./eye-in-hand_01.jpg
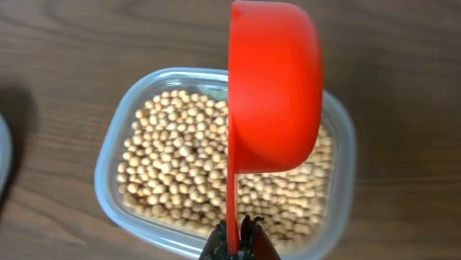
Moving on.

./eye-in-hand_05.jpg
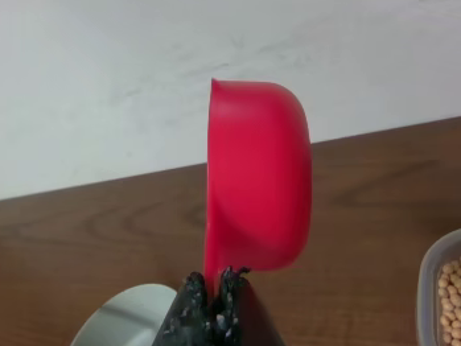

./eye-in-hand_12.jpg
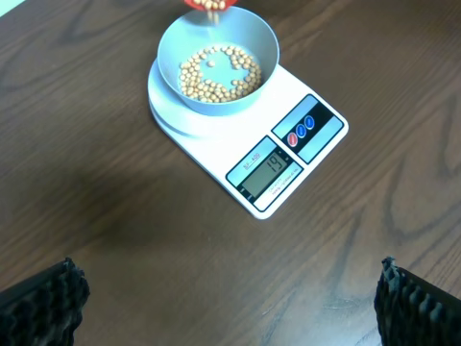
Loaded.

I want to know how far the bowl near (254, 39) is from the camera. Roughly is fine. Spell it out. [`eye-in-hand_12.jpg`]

thirteen inches

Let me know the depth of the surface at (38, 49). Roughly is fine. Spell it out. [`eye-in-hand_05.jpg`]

twenty-three inches

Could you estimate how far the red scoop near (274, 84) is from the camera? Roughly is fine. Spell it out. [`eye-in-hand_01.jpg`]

four inches

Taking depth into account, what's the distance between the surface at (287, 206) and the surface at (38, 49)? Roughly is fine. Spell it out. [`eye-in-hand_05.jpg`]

twenty-three inches

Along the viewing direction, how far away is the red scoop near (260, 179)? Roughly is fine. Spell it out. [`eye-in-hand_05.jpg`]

four inches

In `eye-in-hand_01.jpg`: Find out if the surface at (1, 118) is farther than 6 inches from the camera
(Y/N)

Y

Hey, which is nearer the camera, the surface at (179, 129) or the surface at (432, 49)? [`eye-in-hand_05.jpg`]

the surface at (432, 49)

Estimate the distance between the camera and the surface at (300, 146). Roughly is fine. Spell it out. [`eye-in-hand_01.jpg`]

four inches

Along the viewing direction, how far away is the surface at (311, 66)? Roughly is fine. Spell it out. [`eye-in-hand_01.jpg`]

four inches

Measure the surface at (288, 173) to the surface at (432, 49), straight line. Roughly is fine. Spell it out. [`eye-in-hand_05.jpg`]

seventeen inches

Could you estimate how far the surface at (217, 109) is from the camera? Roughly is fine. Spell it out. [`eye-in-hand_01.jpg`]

nine inches

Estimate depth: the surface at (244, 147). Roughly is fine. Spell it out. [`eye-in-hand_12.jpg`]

thirteen inches

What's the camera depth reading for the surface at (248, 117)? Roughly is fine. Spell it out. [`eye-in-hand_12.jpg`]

thirteen inches

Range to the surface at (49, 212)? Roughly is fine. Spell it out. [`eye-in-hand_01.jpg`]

twelve inches

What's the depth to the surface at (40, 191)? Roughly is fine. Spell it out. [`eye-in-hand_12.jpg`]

fourteen inches

